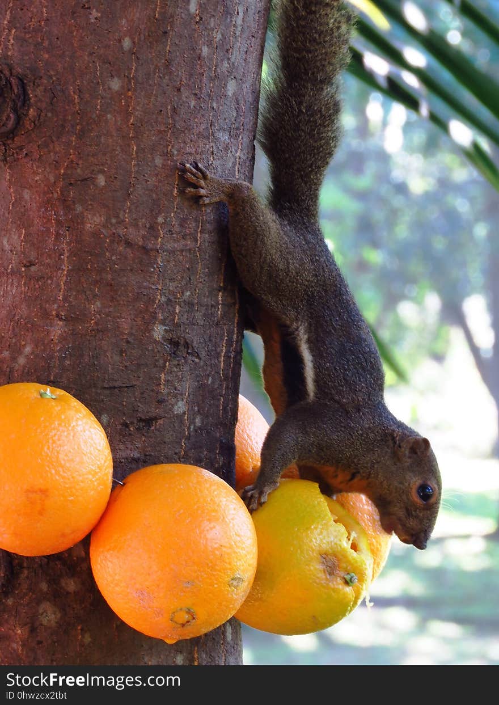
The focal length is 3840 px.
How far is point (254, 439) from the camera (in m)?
1.984
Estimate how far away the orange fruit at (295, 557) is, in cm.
186.2
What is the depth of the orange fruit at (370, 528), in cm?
197.1
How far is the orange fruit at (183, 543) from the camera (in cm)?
180.7
